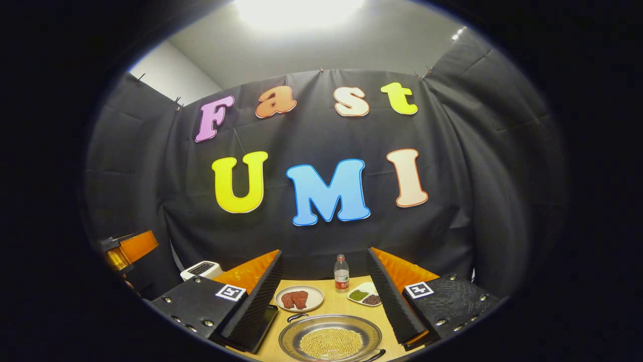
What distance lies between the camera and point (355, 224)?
690 millimetres

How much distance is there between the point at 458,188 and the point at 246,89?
1.395m

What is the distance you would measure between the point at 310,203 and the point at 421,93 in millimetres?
999

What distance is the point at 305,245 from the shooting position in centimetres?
70.1

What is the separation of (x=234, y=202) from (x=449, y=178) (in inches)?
43.83

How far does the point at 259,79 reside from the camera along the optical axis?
76.3cm

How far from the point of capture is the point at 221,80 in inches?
54.75

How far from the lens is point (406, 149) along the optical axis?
69.1 centimetres

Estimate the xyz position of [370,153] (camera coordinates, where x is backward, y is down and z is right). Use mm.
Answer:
(-703, -166, 223)

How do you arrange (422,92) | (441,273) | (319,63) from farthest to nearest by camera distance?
(319,63), (422,92), (441,273)

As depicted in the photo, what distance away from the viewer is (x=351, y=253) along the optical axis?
0.684 metres

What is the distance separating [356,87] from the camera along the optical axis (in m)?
0.730

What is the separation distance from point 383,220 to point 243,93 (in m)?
1.128

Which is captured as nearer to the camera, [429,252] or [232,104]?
[429,252]

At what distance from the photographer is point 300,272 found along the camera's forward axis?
696 mm

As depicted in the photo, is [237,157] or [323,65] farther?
[323,65]

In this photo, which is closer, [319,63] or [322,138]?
[322,138]

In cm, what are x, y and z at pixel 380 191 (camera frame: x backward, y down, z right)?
(-69.1, 3.3, 26.1)

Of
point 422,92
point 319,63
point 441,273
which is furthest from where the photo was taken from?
point 319,63

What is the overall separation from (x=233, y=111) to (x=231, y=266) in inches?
39.53

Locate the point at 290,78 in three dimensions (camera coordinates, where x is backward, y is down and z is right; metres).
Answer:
(-0.751, -0.720, -0.191)

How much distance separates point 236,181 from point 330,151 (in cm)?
49.4

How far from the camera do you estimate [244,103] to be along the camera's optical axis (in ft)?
2.473
